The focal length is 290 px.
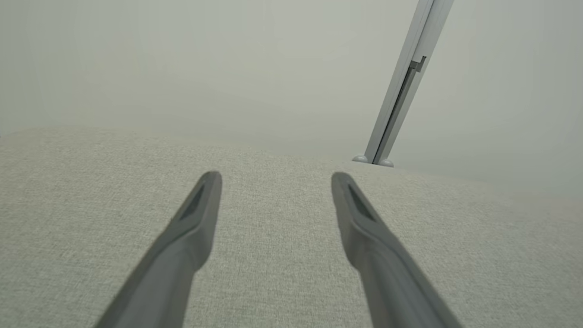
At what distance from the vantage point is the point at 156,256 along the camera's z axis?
0.230 ft

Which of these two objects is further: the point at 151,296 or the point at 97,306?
the point at 97,306

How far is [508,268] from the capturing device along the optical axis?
0.284 metres

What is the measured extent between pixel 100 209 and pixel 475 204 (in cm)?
44.0

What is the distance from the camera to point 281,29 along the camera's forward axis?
0.611 m

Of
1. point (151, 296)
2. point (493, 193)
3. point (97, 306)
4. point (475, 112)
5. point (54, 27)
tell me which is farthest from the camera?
point (475, 112)

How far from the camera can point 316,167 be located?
40.9 cm

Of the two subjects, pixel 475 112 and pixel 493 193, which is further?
pixel 475 112

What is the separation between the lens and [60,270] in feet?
0.660

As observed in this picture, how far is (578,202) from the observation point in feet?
1.582

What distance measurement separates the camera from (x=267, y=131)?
0.723m

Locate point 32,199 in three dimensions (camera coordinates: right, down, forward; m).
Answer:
(-0.237, 0.033, 0.256)

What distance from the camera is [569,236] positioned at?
14.27 inches

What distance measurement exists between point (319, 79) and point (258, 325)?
56.3 centimetres

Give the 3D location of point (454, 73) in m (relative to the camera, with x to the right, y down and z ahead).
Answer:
(0.371, -0.206, 0.662)

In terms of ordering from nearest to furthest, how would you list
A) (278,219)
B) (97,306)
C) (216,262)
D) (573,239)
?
1. (97,306)
2. (216,262)
3. (278,219)
4. (573,239)

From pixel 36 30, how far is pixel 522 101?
1.122 m

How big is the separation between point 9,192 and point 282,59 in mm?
522

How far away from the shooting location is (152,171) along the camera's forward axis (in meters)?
0.326

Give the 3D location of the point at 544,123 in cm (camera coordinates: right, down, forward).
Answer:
(63.0, -10.2, 72.0)

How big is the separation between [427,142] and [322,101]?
0.294 metres

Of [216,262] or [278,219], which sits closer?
[216,262]

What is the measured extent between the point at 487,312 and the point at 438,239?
8.2cm
